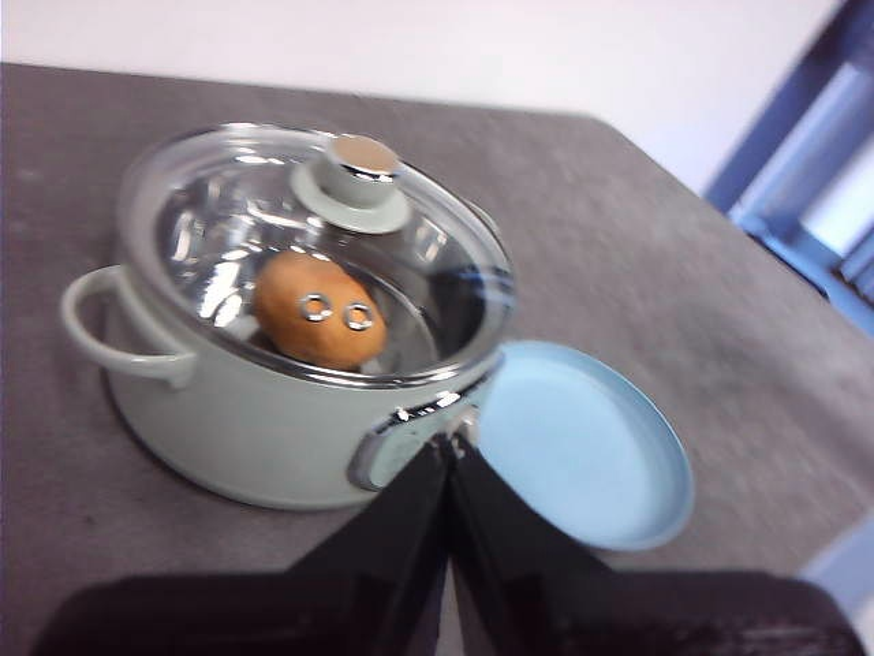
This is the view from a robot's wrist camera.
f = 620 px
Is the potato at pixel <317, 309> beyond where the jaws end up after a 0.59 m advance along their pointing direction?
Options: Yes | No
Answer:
No
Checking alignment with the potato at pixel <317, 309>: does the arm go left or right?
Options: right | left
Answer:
left
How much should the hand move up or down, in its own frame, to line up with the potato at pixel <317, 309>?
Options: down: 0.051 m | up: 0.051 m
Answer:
down: 0.051 m
